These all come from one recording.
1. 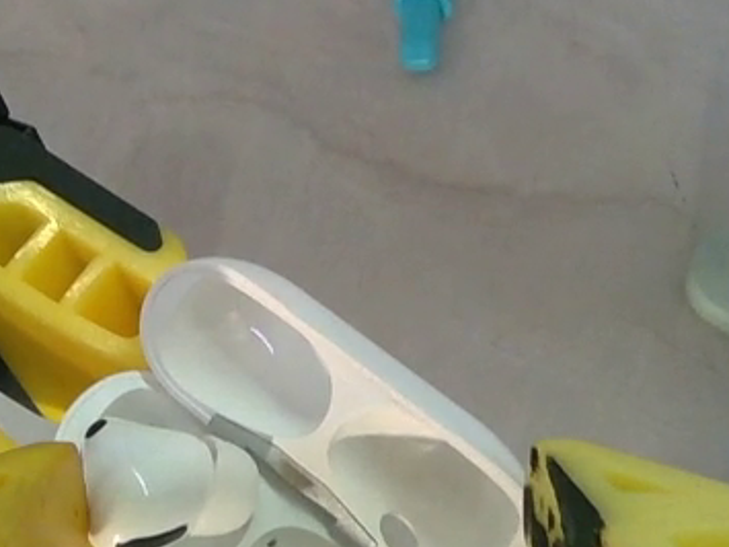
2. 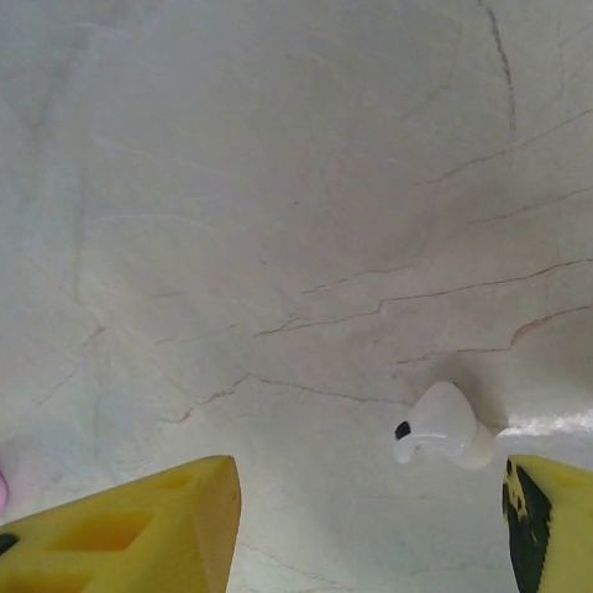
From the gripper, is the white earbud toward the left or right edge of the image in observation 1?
Left
